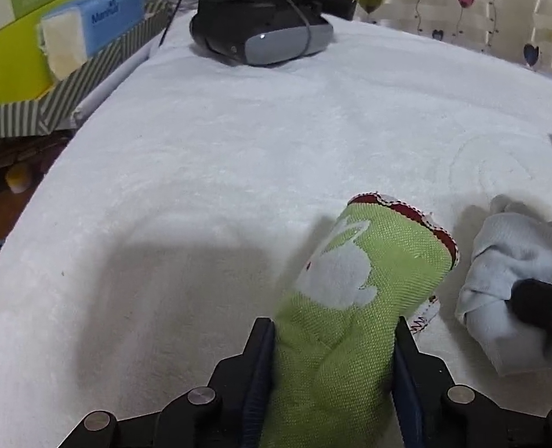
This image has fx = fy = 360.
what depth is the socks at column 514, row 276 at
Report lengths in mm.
The camera is 123 millimetres from the socks at column 514, row 276.
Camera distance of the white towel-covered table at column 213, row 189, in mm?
Roughly 204 millimetres.
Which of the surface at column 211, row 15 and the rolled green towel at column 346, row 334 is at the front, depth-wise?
I'd say the rolled green towel at column 346, row 334.
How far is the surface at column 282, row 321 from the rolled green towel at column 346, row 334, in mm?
roughly 23 millimetres
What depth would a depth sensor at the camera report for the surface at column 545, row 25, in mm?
Approximately 483 millimetres.
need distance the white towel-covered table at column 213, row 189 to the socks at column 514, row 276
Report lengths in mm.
Looks like 162 millimetres.
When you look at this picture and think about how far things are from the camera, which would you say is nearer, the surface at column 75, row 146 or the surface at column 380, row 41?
The surface at column 75, row 146 is nearer.
